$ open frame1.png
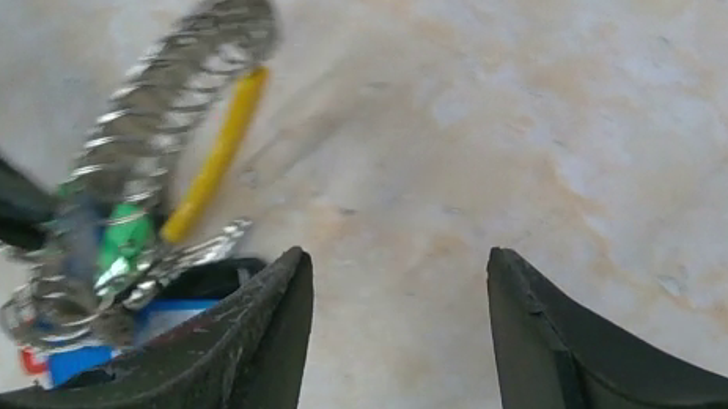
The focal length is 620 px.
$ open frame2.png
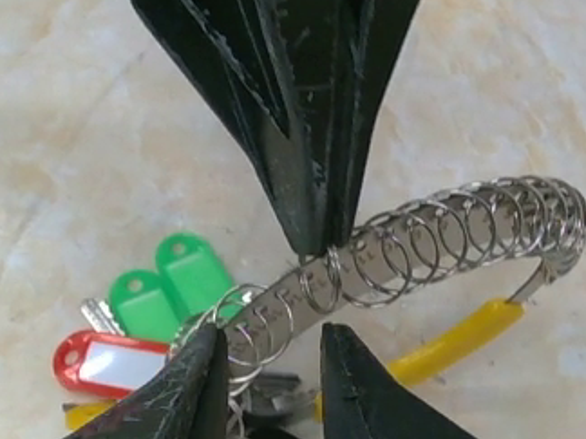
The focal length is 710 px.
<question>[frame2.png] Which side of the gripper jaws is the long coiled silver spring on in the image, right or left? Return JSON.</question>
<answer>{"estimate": "right"}</answer>
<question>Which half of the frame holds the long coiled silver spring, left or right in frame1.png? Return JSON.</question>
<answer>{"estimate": "left"}</answer>
